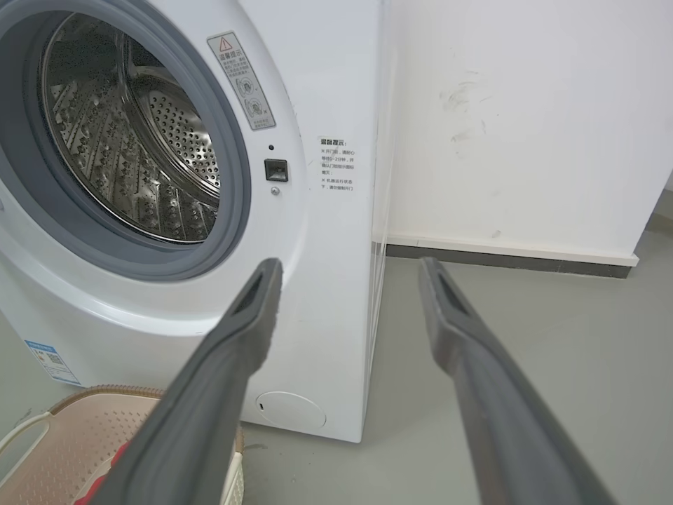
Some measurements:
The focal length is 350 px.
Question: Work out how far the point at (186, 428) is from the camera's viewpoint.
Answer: The point at (186, 428) sits about 63 mm away.

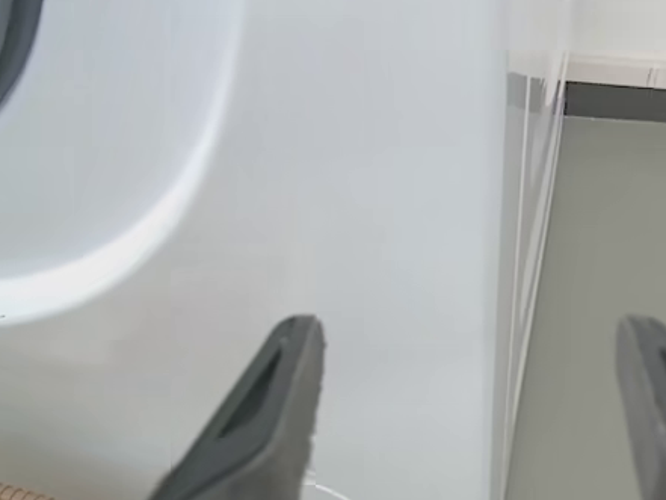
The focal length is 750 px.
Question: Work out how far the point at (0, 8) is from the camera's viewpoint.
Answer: The point at (0, 8) sits about 266 mm away.

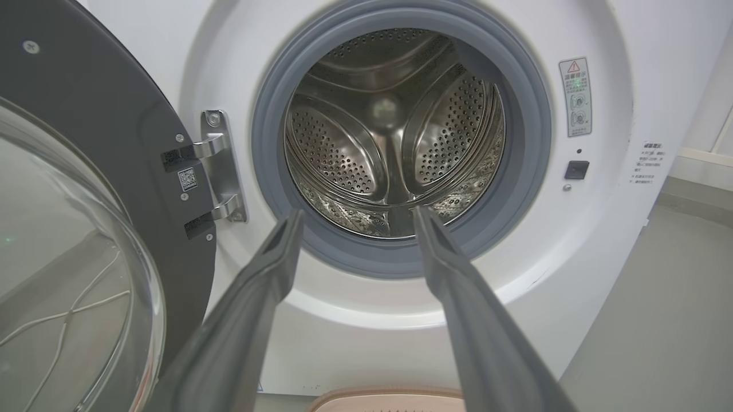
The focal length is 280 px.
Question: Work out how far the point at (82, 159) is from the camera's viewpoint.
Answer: The point at (82, 159) sits about 200 mm away.

